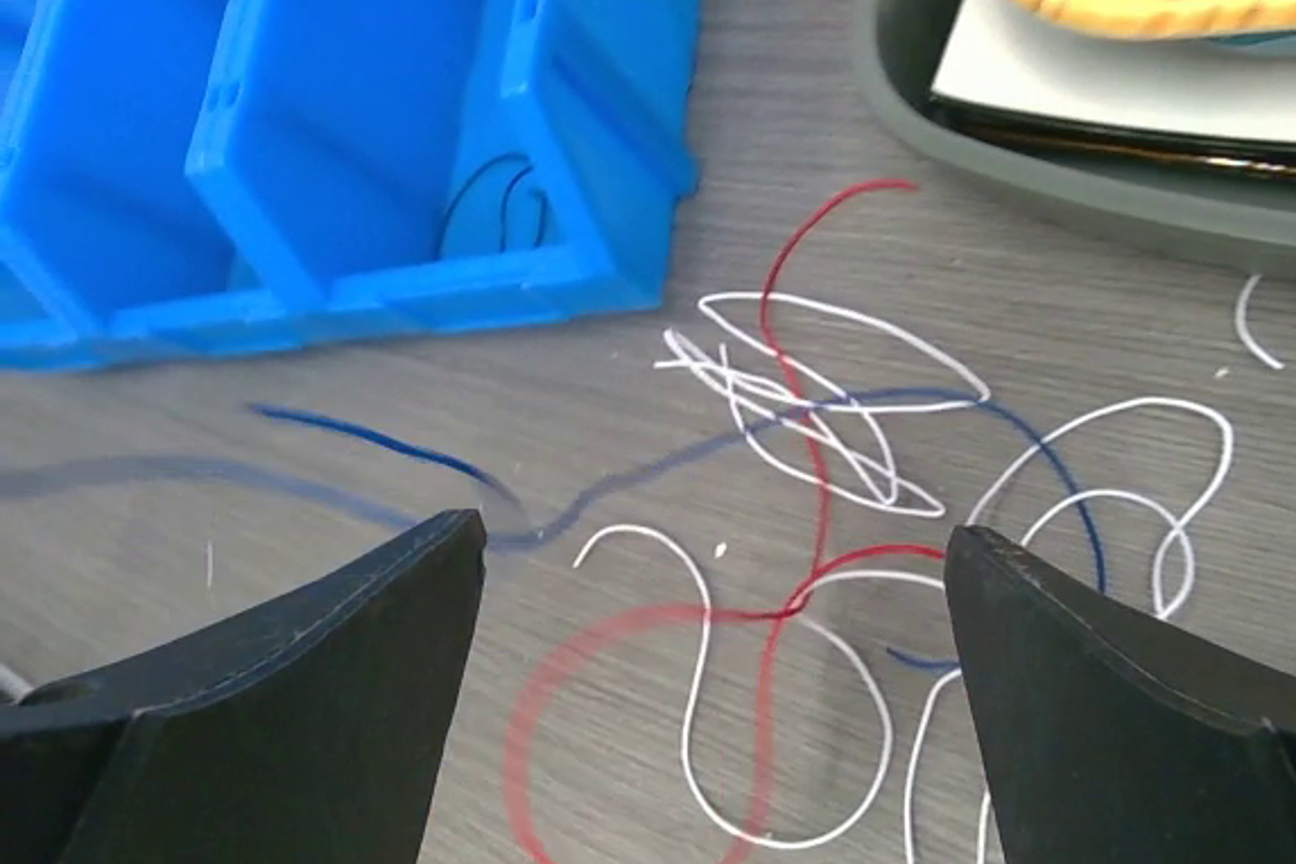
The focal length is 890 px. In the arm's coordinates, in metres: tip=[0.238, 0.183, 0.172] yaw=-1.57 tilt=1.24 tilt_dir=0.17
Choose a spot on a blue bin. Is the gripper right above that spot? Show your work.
Blue bin: at (304, 118)
Going straight down, the gripper lands at: (929, 636)
Gap right in the picture ≈ -0.217 m
Gap up in the picture ≈ 0.204 m
Picture right, in the arm's axes = (cos(yaw), sin(yaw)) = (cos(-1.57), sin(-1.57)) = (0.001, -1.000)
Picture up, in the arm's axes = (-sin(yaw), cos(yaw)) = (1.000, 0.001)
Move = gap right × picture right + gap up × picture up = -0.217 × (0.001, -1.000) + 0.204 × (1.000, 0.001) = (0.204, 0.217) m
New position = tip + move = (0.238, 0.183) + (0.204, 0.217) = (0.442, 0.400) m
Distance to move = √(0.204² + 0.217²) = 0.298 m
Lined up (within 0.02 m)? 0.298 ≥ 0.02, so no
